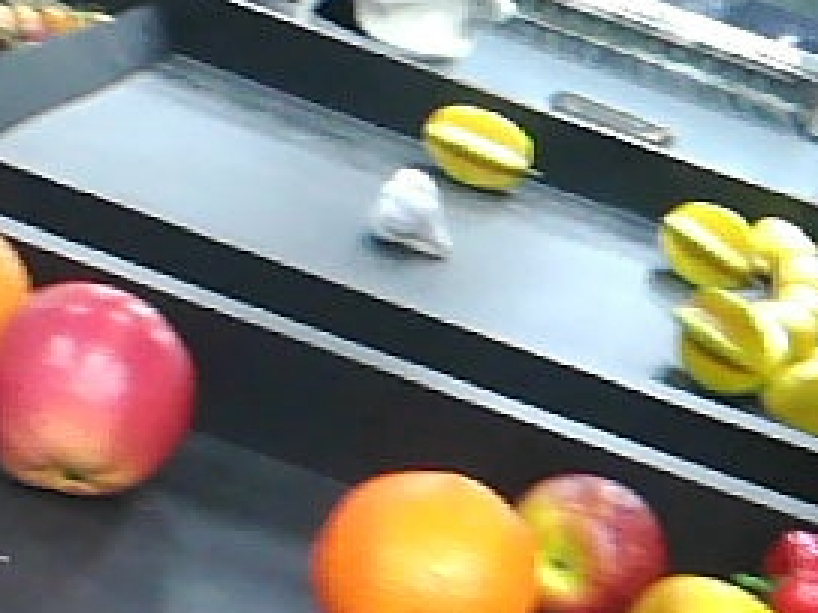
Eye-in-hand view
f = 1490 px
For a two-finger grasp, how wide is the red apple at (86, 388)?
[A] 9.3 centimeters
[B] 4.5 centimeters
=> [A] 9.3 centimeters
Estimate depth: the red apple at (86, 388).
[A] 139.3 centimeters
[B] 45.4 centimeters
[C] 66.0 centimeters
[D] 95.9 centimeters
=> [C] 66.0 centimeters
